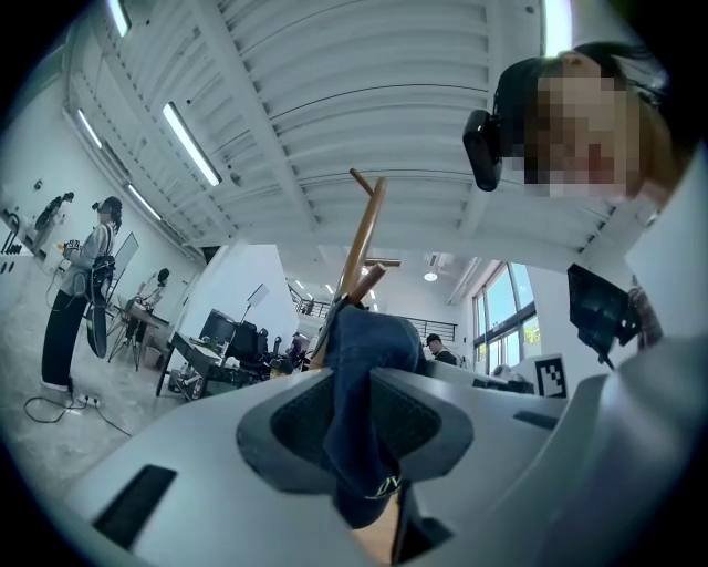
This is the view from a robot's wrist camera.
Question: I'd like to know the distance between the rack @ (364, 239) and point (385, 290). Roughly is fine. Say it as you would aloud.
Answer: Seven hundred twenty-three centimetres

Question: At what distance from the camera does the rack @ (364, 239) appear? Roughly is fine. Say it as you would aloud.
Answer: Thirty-one centimetres

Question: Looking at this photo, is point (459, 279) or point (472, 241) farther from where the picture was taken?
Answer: Point (459, 279)

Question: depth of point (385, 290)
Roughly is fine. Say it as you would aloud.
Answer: Seven hundred thirty-eight centimetres

